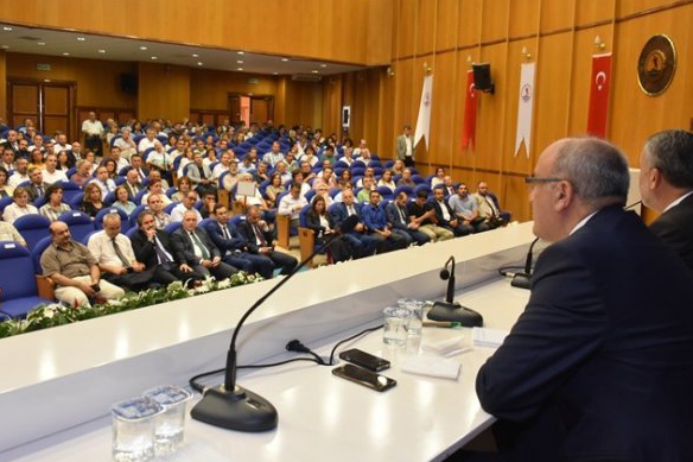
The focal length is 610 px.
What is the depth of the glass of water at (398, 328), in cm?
229.1
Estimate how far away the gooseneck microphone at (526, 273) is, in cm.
325.6
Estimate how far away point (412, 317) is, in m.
2.387
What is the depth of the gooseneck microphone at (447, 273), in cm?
252.2
